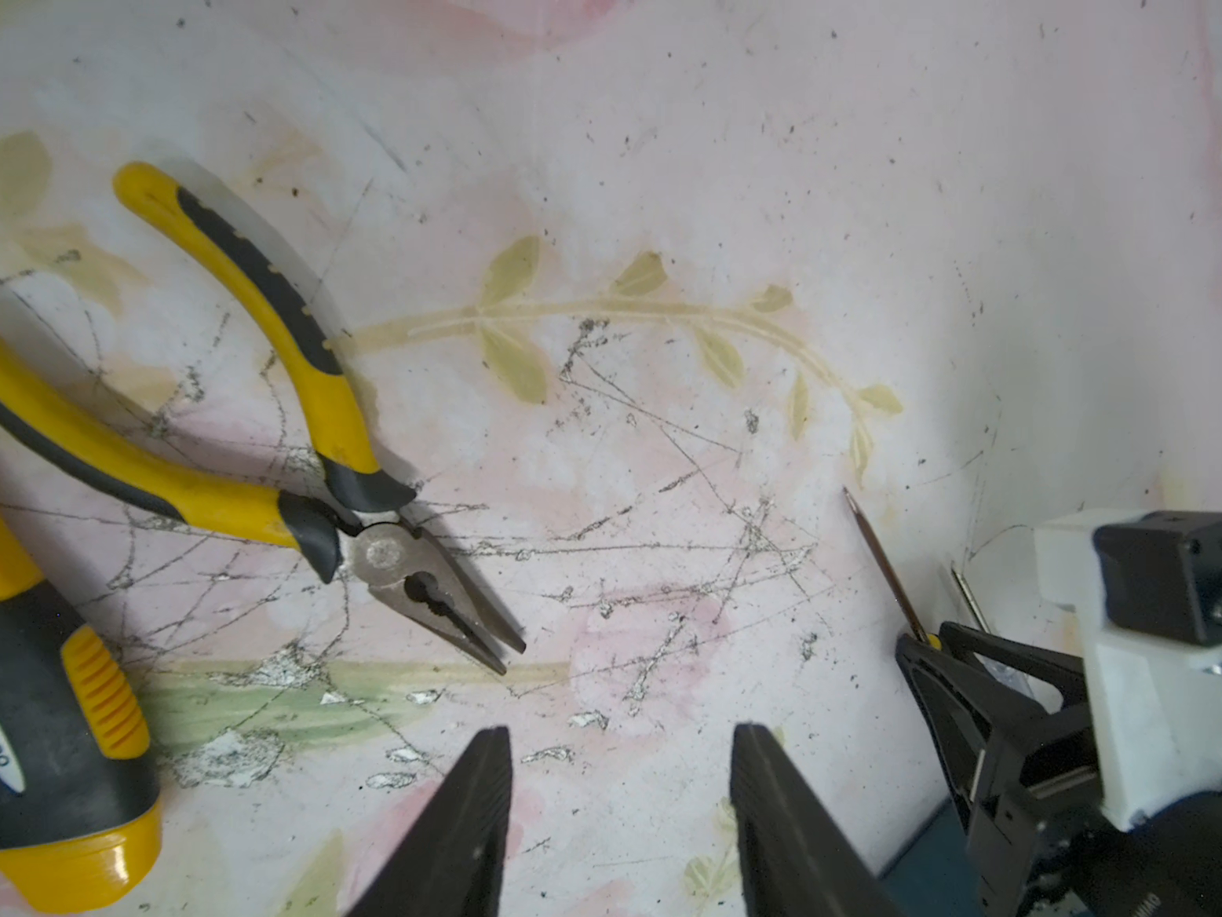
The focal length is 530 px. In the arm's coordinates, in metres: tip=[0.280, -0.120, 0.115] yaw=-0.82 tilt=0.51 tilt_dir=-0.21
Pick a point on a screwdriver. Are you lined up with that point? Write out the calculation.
Screwdriver: pixel (5, 698)
Where the gripper would land: (503, 564)
Offset right in the image ≈ -0.119 m
Offset up in the image ≈ -0.005 m
Image right, in the arm's axes = (cos(yaw), sin(yaw)) = (cos(-0.82), sin(-0.82)) = (0.682, -0.731)
Image up, in the arm's axes = (-sin(yaw), cos(yaw)) = (0.731, 0.682)
Move = offset right * image right + offset up * image up = -0.119 * (0.682, -0.731) + (-0.005) * (0.731, 0.682) = (-0.085, 0.084) m
Target = tip + move = (0.280, -0.120) + (-0.085, 0.084) = (0.195, -0.036) m
Length of the move = sqrt((-0.085)^2 + 0.084^2) = 0.120 m
Lined up (within 0.02 m)? 0.120 >= 0.02, so no
